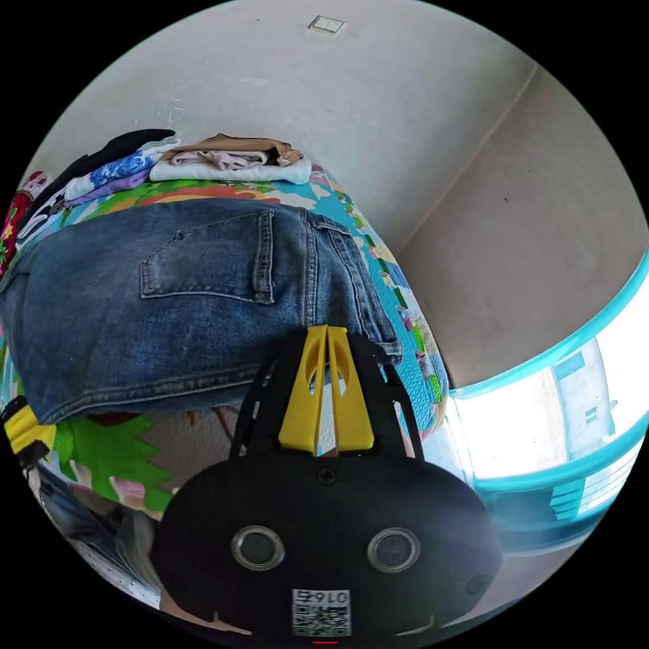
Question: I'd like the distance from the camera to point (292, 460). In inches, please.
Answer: 1.9 in

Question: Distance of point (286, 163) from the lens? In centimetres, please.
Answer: 43.8 cm

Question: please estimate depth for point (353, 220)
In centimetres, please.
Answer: 49.1 cm

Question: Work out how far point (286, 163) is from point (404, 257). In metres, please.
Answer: 1.489 m

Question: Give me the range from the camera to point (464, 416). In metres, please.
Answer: 1.140 m

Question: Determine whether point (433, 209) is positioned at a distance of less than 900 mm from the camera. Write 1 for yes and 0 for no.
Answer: 0

